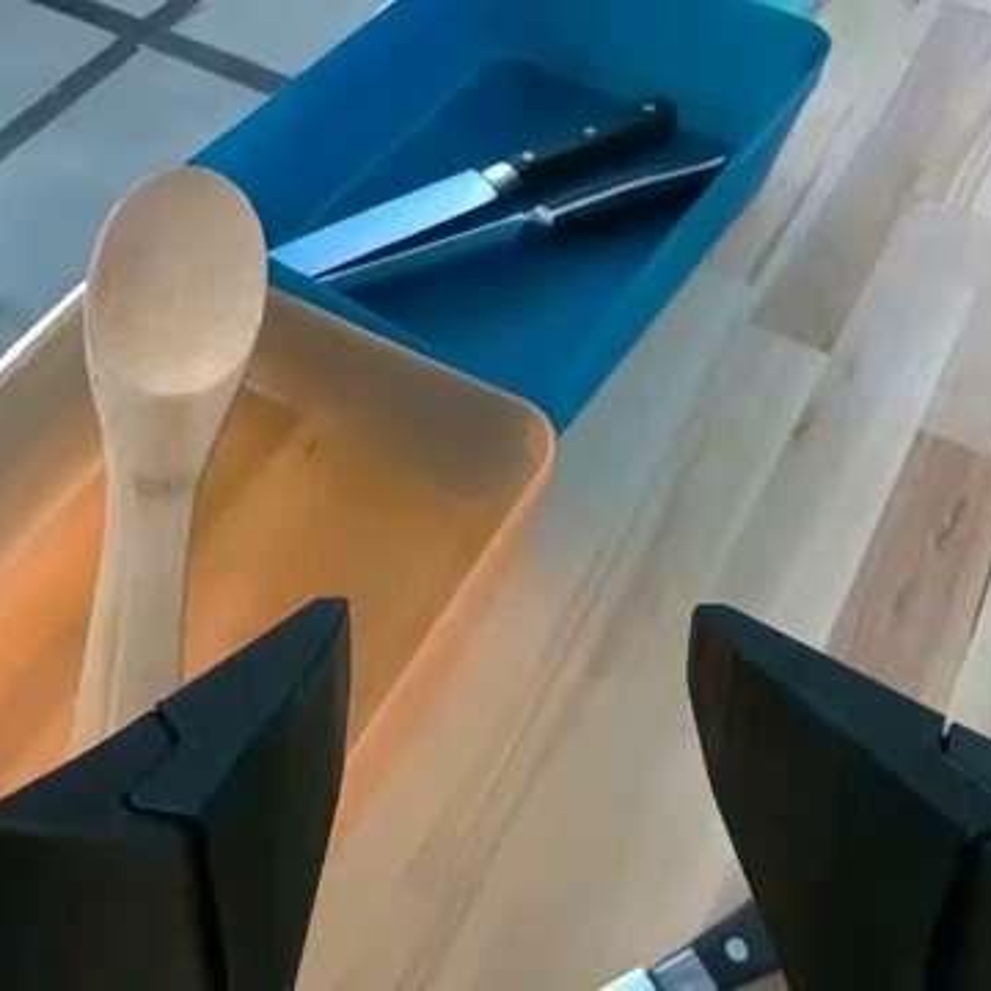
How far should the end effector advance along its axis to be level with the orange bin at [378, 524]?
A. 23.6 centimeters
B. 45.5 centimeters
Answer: A
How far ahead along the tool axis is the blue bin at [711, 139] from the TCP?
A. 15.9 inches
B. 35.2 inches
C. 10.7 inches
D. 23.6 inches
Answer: A
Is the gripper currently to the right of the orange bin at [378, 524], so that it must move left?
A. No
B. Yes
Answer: B
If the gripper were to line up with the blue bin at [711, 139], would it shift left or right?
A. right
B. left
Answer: A
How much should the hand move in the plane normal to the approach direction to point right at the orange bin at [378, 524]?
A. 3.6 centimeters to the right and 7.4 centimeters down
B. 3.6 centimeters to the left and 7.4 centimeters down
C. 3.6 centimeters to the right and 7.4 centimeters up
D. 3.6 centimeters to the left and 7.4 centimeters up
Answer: B
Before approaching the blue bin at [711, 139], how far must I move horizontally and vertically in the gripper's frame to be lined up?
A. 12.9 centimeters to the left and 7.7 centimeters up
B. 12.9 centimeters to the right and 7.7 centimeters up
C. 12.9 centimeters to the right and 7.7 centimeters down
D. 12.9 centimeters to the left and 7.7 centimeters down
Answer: B
